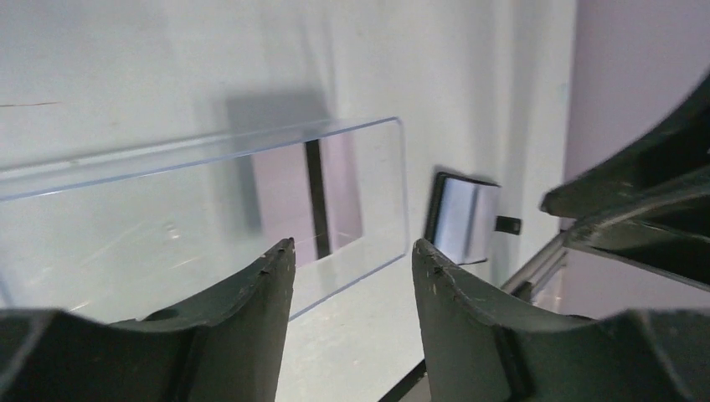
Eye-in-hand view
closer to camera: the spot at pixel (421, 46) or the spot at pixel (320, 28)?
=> spot at pixel (320, 28)
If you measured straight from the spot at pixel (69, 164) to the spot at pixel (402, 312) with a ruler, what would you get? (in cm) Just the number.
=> 30.3
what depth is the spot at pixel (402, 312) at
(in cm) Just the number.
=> 37.0
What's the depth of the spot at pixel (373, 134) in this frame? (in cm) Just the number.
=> 29.9
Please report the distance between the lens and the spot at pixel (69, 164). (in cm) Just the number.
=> 16.3
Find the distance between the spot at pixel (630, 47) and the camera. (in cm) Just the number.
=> 58.7
